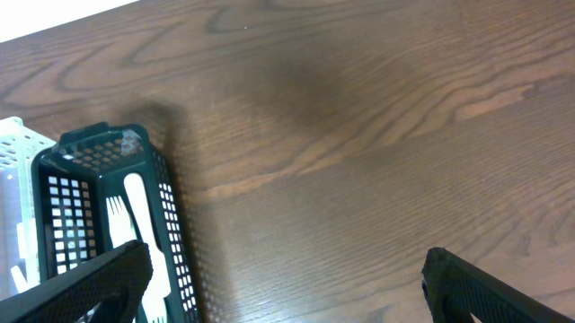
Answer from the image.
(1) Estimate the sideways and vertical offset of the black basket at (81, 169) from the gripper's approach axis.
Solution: left: 0.251 m / down: 0.086 m
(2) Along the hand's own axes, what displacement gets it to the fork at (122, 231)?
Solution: left: 0.204 m / down: 0.161 m / forward: 0.219 m
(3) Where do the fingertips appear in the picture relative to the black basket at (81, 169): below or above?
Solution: below
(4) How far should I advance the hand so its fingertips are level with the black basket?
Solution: 0.244 m
